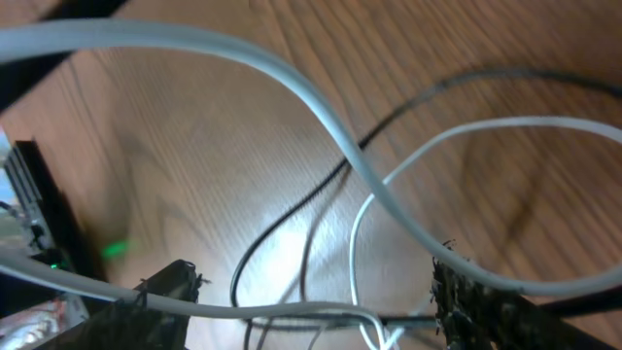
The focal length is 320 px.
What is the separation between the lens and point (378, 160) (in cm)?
23.7

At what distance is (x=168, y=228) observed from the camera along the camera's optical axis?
1.141 ft

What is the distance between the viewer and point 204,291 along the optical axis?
0.330 m

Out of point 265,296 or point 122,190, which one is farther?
point 122,190

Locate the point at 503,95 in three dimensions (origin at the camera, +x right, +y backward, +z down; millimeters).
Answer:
(124, -199, -49)

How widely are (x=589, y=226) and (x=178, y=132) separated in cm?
34.4

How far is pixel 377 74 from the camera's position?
0.233m

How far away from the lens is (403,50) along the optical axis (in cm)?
22.3

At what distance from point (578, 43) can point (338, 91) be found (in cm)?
14.9

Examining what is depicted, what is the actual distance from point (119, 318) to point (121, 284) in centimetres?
40.3

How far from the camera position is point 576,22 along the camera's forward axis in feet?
0.590

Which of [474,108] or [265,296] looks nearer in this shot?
[474,108]

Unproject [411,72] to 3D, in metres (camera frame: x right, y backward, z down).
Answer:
(0.073, -0.222, -0.071)

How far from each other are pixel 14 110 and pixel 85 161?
0.658 ft

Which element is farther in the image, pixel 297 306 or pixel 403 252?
pixel 297 306

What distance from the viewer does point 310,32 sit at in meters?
0.254

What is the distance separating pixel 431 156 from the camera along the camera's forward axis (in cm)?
22.0
